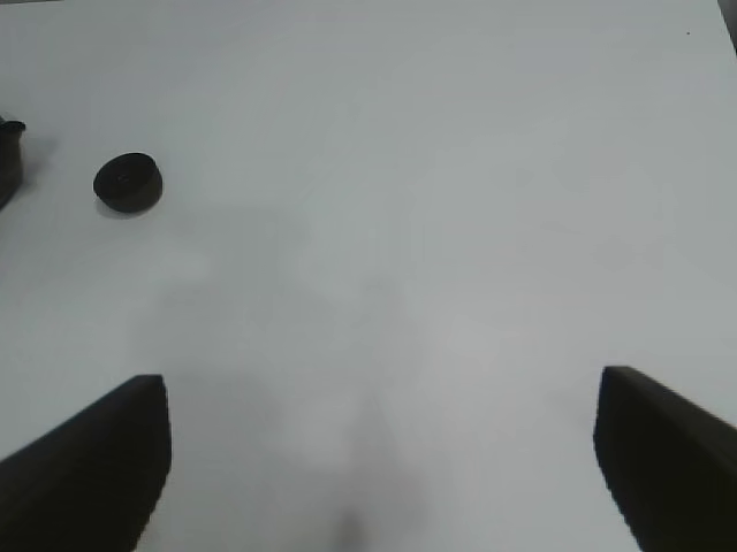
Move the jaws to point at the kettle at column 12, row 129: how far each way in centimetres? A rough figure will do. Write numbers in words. left twenty-five centimetres, up one centimetre
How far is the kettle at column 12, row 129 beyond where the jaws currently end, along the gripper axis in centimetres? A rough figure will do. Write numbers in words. thirty-three centimetres
